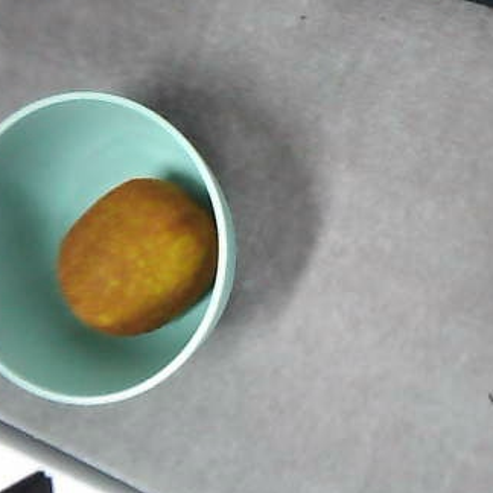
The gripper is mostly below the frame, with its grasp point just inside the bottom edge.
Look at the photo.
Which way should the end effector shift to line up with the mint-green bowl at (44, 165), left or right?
left
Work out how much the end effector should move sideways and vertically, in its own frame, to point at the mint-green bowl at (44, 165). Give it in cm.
left by 11.2 / up by 3.0
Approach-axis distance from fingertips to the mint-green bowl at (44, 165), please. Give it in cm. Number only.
19.6
